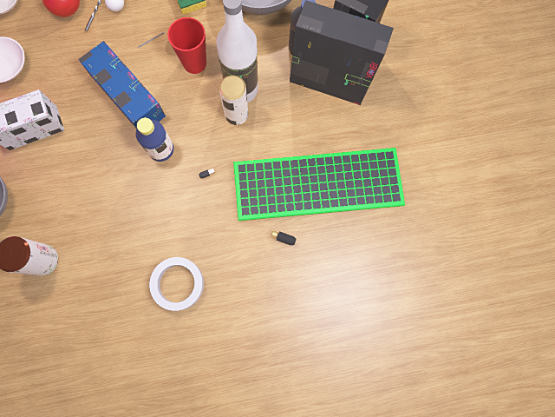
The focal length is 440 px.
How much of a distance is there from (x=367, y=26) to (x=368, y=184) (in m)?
0.316

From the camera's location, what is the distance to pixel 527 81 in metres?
1.039

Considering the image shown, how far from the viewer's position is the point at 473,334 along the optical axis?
3.005ft

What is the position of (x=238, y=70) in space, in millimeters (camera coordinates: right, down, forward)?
(-75, -268, 866)

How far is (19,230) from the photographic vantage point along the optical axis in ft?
3.061

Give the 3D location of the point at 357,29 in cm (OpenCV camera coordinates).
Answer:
(14.7, -32.7, 81.7)

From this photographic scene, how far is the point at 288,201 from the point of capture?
94.6 cm

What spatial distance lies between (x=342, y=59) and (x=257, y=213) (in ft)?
1.152

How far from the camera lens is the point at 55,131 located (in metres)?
0.971

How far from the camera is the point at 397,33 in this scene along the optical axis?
3.465 ft

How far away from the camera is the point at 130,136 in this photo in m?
0.984

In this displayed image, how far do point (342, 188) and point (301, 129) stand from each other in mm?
164

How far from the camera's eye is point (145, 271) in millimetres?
923

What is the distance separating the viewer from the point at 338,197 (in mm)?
954

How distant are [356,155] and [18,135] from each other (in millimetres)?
725

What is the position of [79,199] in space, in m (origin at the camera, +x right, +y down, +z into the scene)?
(-0.429, -0.020, 0.951)
